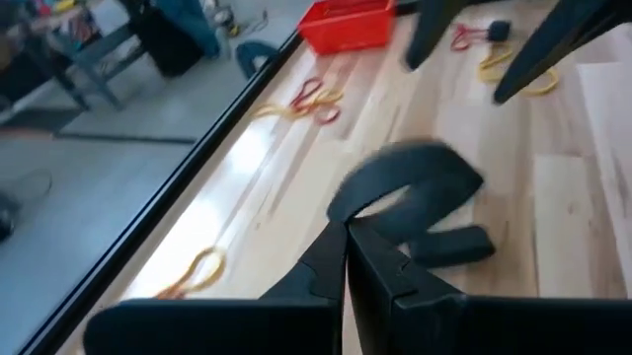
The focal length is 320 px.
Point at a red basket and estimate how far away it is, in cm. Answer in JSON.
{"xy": [348, 28], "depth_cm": 48.4}
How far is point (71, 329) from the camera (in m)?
0.29
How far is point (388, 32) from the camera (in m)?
0.48
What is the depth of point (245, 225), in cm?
32.0
